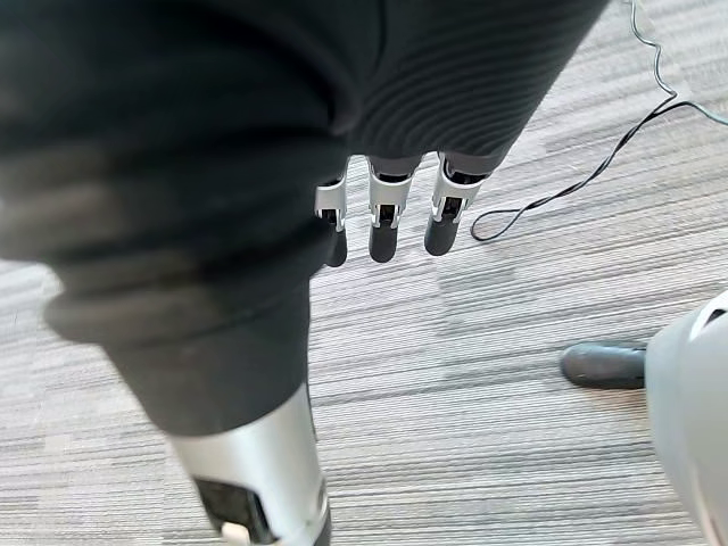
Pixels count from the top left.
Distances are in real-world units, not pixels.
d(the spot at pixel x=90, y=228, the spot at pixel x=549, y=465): 605 millimeters
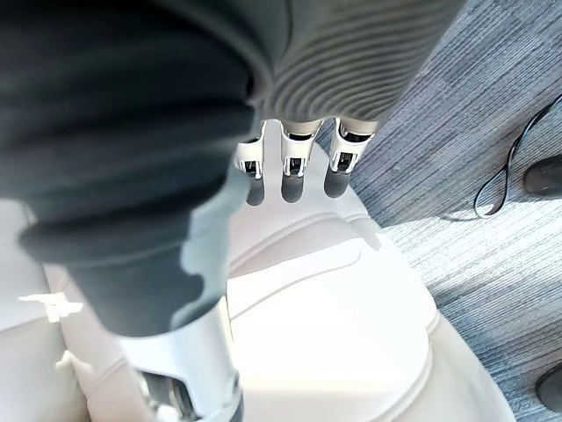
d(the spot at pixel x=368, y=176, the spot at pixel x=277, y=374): 462 millimeters
